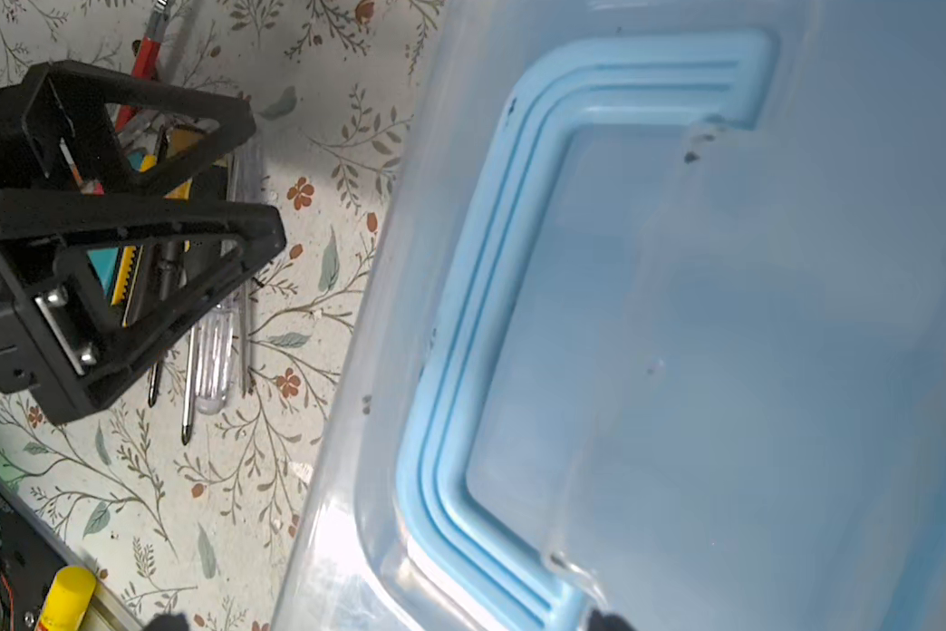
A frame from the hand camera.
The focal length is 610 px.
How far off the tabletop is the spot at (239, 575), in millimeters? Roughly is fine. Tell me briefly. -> Its height is 0mm.
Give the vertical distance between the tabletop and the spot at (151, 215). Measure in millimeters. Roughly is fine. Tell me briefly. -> Its height is 143mm.
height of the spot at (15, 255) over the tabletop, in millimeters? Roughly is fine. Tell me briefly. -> It's 170mm up.
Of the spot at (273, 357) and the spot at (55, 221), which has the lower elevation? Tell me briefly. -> It's the spot at (273, 357).
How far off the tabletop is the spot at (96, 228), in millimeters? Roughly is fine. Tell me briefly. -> It's 155mm up.
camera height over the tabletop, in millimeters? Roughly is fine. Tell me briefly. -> The camera is at 262mm.
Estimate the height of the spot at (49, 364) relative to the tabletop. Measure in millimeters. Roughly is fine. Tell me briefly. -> Its height is 155mm.
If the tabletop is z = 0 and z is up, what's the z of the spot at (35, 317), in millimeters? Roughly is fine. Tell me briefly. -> It's 163mm up.
